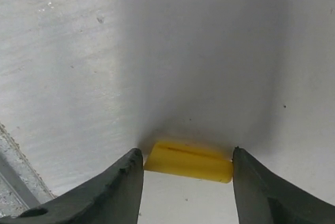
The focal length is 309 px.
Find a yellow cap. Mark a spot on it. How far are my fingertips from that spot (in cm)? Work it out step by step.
Where the fingertips would meet: at (188, 154), depth ≈ 14.9 cm
Yellow cap: at (190, 161), depth ≈ 14.3 cm
Forward = object depth − fingertip depth = 14.3 − 14.9 = -0.6 cm
Right of the fingertips ≈ 0.1 cm
Down from the fingertips ≈ 0.3 cm
Straight-line distance = √(forward² + right² + down²) = √((-0.6)² + 0.1² + 0.3²) = 0.7 cm
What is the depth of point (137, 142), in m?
0.147
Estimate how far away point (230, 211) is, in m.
0.177
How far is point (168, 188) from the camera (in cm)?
16.5
